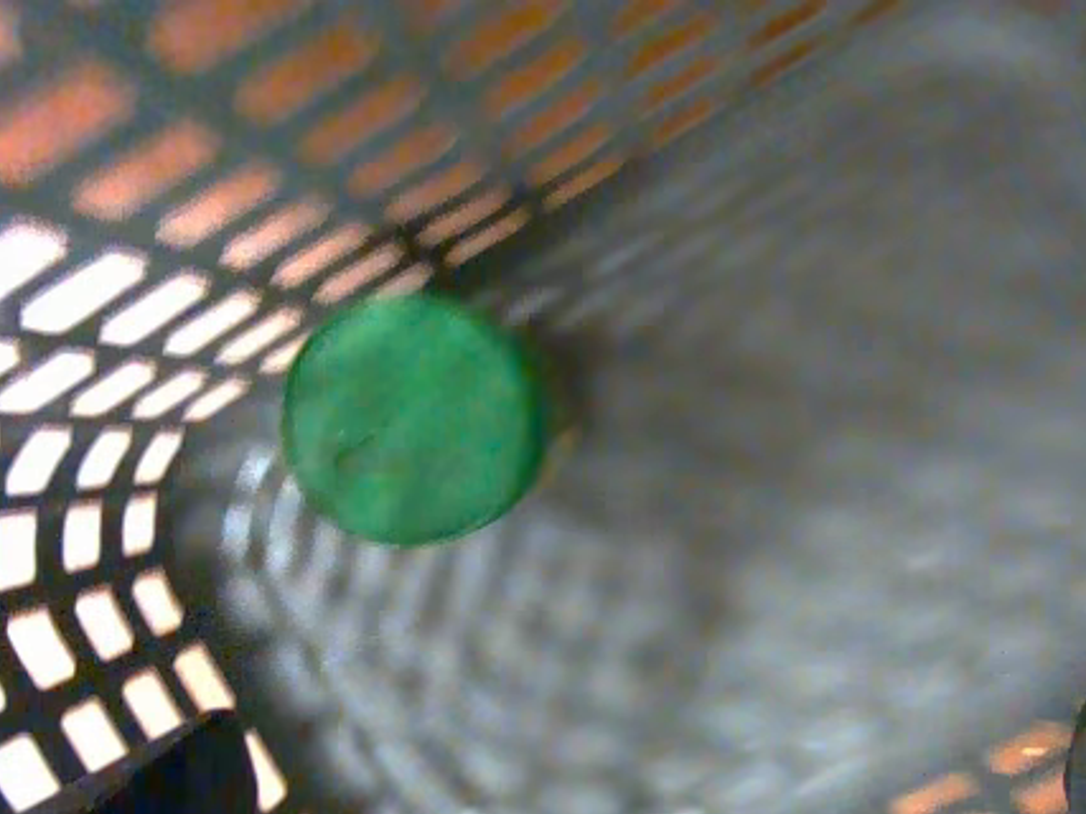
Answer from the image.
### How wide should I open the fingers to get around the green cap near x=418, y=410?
6.9 centimetres

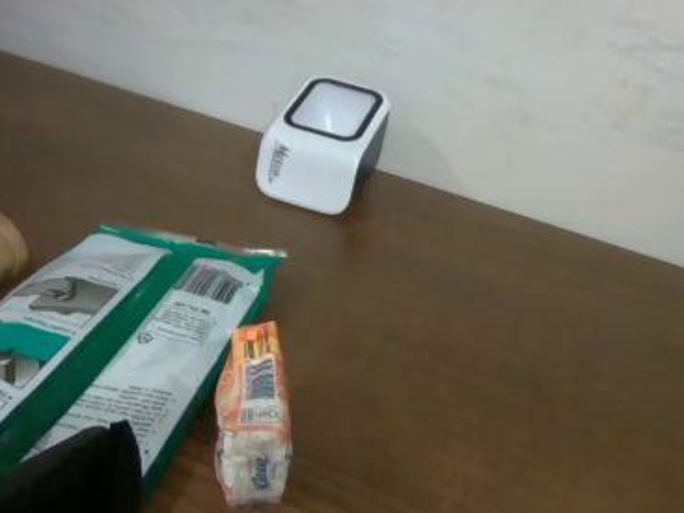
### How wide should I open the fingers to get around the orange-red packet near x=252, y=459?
3.0 centimetres

